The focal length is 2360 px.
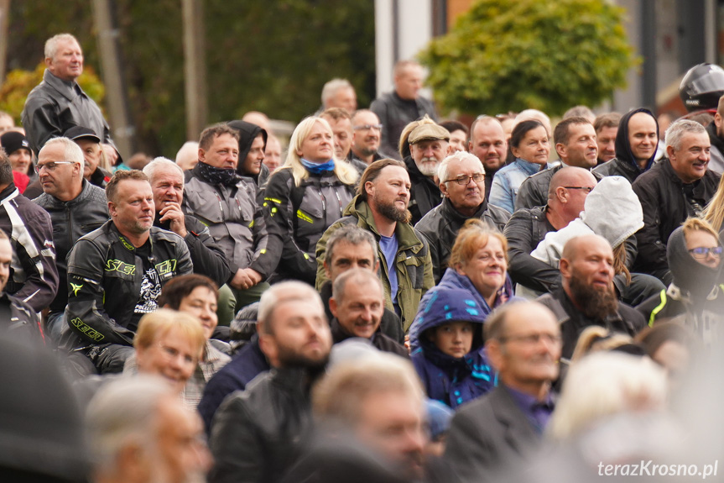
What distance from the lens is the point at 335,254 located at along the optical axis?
13.6 m

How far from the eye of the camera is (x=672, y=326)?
10.9 metres

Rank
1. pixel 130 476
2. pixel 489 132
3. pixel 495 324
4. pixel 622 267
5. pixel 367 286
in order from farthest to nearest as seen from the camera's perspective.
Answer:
pixel 489 132
pixel 622 267
pixel 367 286
pixel 495 324
pixel 130 476

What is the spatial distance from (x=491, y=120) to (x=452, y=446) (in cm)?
995

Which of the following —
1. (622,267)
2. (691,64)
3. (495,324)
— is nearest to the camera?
(495,324)

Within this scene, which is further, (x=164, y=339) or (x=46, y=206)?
(x=46, y=206)

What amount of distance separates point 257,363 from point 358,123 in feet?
31.1

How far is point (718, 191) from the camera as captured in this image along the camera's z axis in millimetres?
15383

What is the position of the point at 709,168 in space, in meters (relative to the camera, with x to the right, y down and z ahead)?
(2.58, -0.54, 17.55)

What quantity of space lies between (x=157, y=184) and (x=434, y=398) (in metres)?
4.10

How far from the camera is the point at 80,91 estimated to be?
63.5 feet

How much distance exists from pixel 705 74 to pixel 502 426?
36.6 ft

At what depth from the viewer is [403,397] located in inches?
311

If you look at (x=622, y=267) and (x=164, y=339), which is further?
(x=622, y=267)

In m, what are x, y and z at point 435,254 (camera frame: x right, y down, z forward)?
(0.50, 0.09, 16.12)

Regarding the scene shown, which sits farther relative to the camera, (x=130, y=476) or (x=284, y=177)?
(x=284, y=177)

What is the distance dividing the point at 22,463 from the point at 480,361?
7494 millimetres

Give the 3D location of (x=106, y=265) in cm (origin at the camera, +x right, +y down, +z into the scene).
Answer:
(-151, 14, 1391)

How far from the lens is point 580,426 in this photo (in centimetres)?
753

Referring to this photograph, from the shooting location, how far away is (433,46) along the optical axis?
2983 cm

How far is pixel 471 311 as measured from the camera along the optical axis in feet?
40.5

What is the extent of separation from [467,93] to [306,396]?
738 inches

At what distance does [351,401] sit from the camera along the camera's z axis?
7.84 metres
